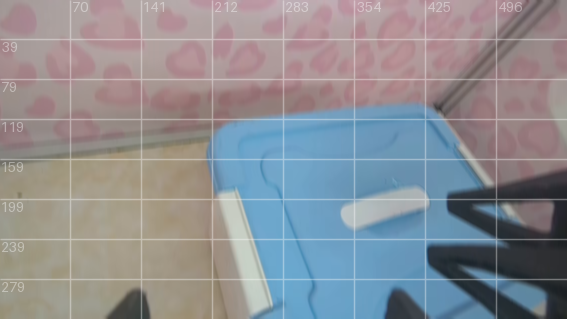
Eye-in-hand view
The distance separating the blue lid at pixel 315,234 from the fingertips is 21.7 cm.
